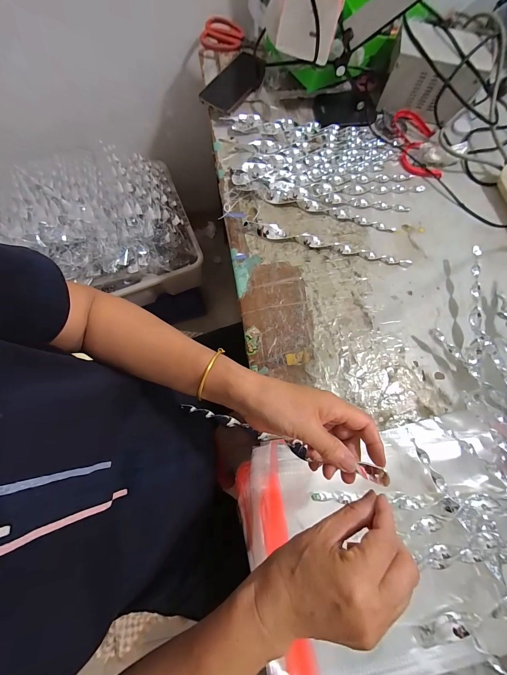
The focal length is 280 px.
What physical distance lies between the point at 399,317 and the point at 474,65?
0.438 metres

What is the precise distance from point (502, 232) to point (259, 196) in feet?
1.451

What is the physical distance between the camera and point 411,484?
37.8 cm

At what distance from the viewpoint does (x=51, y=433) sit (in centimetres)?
21.5

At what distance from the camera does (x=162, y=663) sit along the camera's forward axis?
0.764 ft

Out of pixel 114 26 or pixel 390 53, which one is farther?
pixel 390 53

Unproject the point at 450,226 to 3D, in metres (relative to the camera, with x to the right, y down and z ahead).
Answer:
(0.357, -0.200, 0.500)

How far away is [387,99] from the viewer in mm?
542

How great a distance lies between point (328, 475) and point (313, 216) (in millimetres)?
423

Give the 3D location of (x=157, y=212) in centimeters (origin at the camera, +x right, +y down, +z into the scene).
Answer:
(-24.5, -32.2, 73.7)

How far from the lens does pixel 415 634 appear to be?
0.332 m

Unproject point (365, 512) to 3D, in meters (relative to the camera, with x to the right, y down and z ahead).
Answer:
(0.095, 0.147, 0.234)

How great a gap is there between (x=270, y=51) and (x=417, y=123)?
318mm

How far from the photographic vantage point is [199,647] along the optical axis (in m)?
0.216

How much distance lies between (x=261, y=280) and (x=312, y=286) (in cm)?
8.8

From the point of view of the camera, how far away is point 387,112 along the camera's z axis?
0.548 meters

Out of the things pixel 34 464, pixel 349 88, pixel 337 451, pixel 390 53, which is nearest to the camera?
pixel 34 464

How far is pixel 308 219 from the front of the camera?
1.661 ft

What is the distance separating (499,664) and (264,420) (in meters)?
0.397

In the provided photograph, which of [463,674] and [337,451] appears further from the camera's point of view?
[463,674]

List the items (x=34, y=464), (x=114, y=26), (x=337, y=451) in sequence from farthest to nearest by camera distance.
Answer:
1. (x=114, y=26)
2. (x=337, y=451)
3. (x=34, y=464)

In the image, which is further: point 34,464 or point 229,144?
point 229,144

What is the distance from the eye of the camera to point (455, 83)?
1.582 ft
